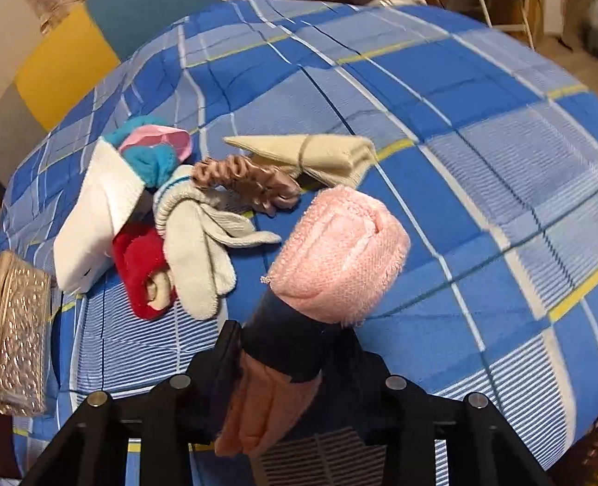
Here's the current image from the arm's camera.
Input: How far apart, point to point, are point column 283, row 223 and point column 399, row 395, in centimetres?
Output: 14.4 centimetres
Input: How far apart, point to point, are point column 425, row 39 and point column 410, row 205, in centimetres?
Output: 26.2 centimetres
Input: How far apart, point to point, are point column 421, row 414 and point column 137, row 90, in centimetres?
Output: 61.7 centimetres
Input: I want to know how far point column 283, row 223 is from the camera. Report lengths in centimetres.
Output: 19.6 centimetres
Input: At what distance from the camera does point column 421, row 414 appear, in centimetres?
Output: 6.1 centimetres
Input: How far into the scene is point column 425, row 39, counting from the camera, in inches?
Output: 10.3 inches
